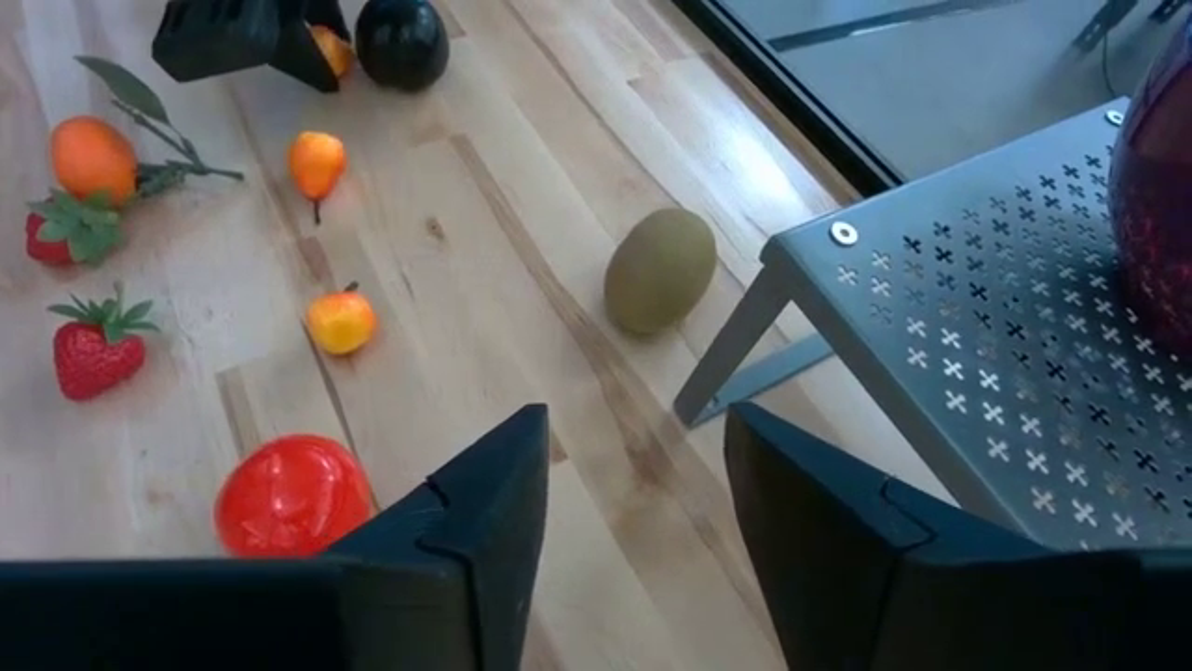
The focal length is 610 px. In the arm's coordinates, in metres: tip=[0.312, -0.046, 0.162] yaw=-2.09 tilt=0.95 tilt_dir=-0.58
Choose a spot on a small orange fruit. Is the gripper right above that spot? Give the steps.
Small orange fruit: at (94, 157)
Spot straight below the gripper: (579, 605)
Offset right in the picture ~ -0.246 m
Offset up in the picture ~ 0.187 m
Picture right, in the arm's axes = (cos(yaw), sin(yaw)) = (cos(-2.09), sin(-2.09)) = (-0.496, -0.868)
Picture up, in the arm's axes = (-sin(yaw), cos(yaw)) = (0.868, -0.496)
Move = offset right * picture right + offset up * picture up = -0.246 * (-0.496, -0.868) + 0.187 * (0.868, -0.496) = (0.284, 0.121) m
New position = tip + move = (0.312, -0.046) + (0.284, 0.121) = (0.596, 0.075) m
Length of the move = sqrt(0.284**2 + 0.121**2) = 0.309 m
Lined up (within 0.02 m)? 0.309 >= 0.02, so no
